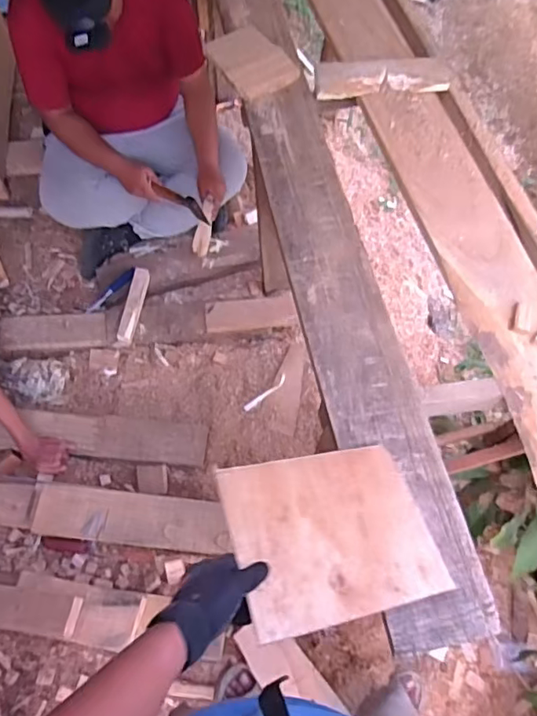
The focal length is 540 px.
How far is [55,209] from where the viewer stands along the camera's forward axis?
1608 millimetres

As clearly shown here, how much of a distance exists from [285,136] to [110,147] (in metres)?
0.735

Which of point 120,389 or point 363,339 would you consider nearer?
point 363,339

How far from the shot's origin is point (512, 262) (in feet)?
3.354

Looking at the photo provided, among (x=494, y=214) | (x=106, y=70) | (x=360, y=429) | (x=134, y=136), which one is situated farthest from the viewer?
(x=134, y=136)

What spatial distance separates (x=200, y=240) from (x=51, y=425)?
0.710 meters

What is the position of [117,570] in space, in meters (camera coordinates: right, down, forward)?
(-0.373, 0.523, 1.331)

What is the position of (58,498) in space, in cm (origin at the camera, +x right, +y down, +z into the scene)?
(-51.2, 34.4, 131.8)

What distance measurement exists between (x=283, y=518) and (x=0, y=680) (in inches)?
38.76

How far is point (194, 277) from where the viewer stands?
1725 mm

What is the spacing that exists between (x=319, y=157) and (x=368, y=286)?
32.2 centimetres

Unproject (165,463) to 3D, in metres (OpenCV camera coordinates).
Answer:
(-0.273, 0.279, 1.426)

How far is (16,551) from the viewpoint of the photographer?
1.324 meters

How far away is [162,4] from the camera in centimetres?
142.1

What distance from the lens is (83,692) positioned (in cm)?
46.7

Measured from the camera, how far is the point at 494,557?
144.1 centimetres

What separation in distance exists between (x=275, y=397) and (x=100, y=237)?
2.410 ft

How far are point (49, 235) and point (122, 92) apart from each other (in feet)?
1.729

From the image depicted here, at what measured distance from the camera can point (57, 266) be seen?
1.714 meters

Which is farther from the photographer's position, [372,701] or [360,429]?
[372,701]

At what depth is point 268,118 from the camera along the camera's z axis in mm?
1156

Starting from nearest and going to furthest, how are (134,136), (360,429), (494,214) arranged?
(360,429) → (494,214) → (134,136)

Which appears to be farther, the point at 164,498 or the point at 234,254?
the point at 234,254
